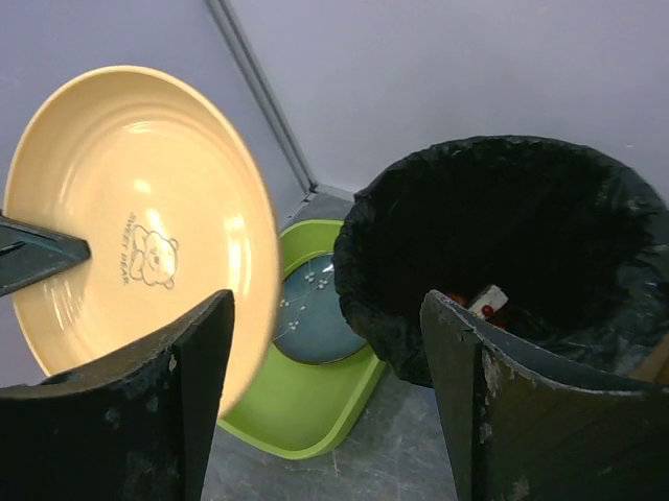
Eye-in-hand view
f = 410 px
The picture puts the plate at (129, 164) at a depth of 9.3 inches.
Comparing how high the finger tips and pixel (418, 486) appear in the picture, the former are higher.
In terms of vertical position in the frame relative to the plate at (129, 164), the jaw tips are further down.
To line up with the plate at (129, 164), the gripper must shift left.
